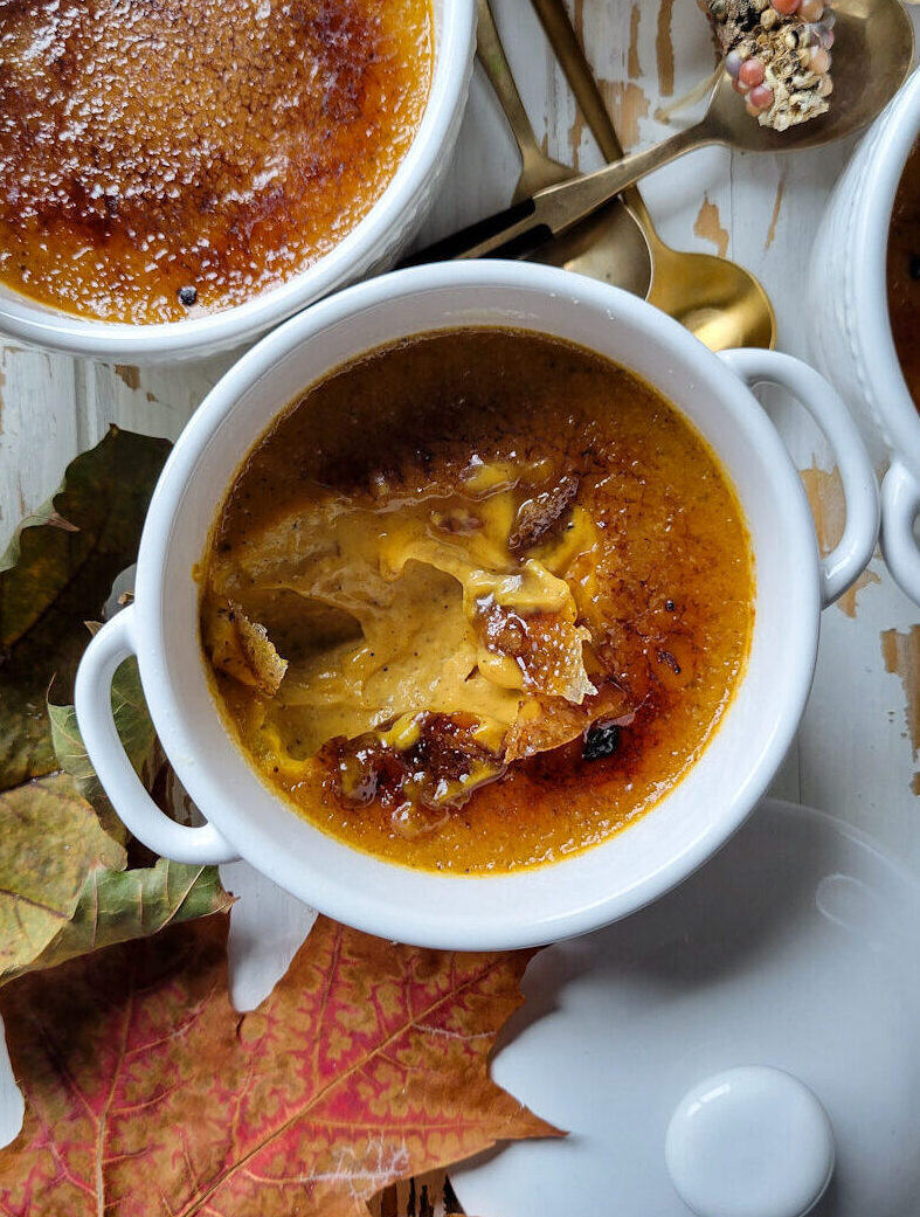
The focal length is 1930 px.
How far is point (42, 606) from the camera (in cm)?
34.8
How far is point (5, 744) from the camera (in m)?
0.352
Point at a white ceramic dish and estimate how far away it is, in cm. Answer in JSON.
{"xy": [574, 877], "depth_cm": 31.8}
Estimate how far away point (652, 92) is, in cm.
35.4
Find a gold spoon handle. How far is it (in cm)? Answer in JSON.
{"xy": [561, 205], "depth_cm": 34.8}
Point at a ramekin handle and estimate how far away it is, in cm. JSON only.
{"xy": [119, 762], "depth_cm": 31.4}
